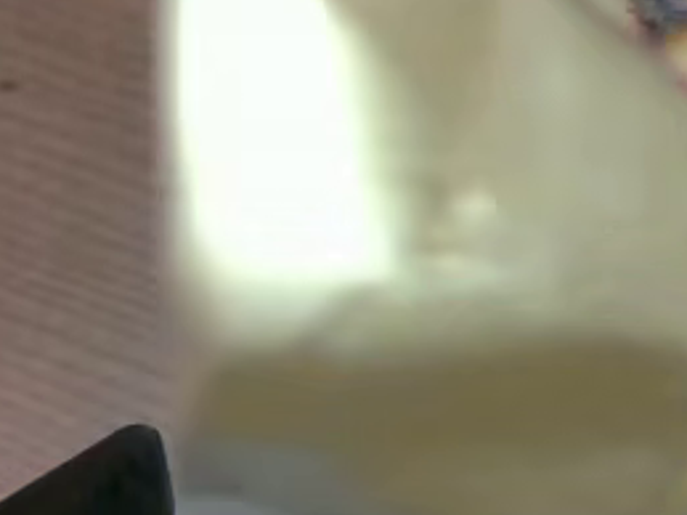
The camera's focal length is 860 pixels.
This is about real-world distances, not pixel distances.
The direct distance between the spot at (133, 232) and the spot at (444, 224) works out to 74 millimetres.
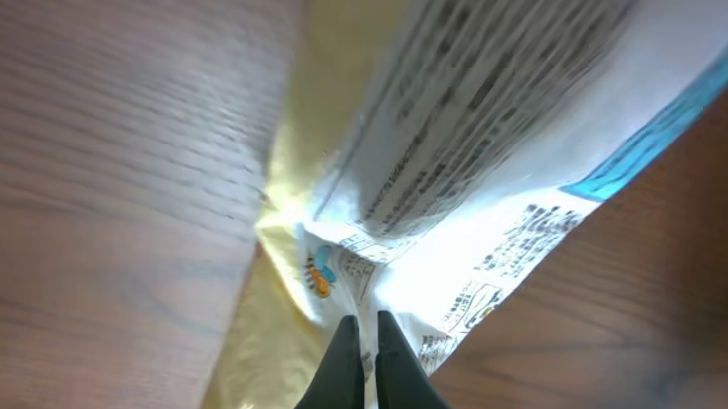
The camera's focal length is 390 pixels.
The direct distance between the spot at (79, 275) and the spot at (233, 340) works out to 82 millimetres.
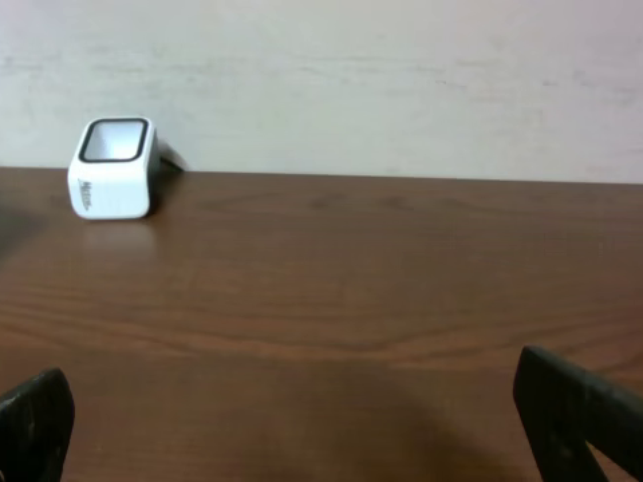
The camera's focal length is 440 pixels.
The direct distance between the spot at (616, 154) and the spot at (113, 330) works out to 628 millimetres.
